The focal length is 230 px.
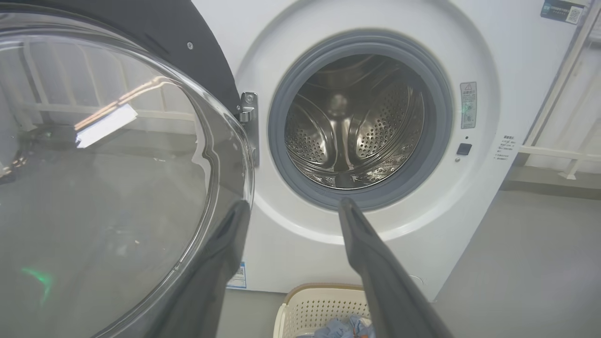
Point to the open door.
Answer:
[117,178]

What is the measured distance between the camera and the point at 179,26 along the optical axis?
0.773ft

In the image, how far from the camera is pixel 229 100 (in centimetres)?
33.1

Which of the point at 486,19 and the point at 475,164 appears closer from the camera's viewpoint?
the point at 486,19

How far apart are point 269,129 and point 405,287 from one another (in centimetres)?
39.4

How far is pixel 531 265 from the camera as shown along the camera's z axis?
81.1 centimetres

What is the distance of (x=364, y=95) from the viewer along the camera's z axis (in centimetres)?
71.4

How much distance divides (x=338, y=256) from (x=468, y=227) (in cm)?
29.4

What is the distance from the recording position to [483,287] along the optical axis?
2.357ft

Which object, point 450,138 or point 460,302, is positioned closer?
point 450,138

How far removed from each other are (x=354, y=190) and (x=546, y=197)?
1.51m

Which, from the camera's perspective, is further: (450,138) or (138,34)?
(450,138)

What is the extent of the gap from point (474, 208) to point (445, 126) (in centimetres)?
19.5

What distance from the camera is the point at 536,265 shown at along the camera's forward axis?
2.682 feet

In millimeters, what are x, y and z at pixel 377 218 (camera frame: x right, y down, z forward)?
(172, 84, 519)

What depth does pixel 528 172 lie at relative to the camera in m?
1.37

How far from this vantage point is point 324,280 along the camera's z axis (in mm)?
592

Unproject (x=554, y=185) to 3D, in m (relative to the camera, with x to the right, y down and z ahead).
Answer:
(1.475, 0.022, 1.277)
